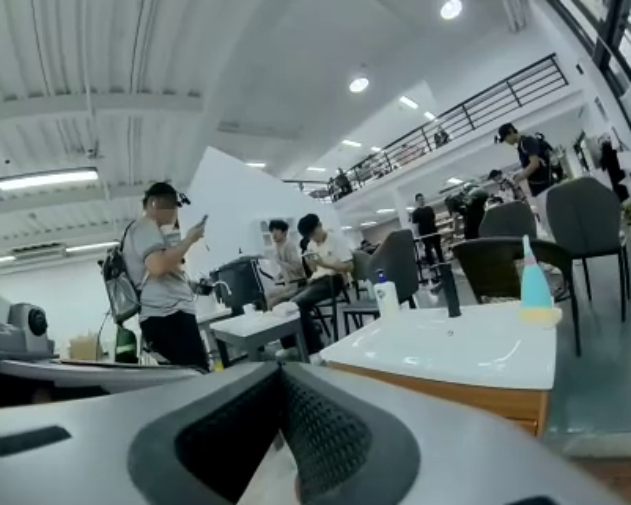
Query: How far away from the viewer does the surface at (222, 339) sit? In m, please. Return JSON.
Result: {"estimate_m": 1.579}
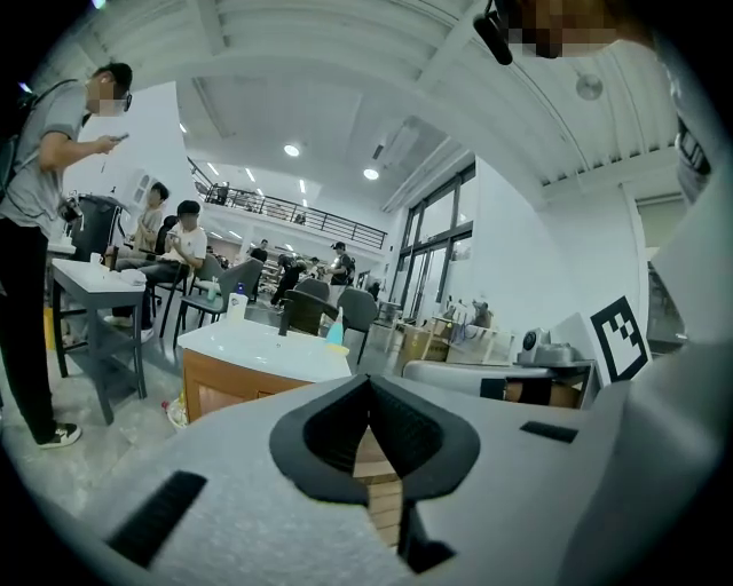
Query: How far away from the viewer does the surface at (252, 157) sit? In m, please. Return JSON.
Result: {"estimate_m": 5.079}
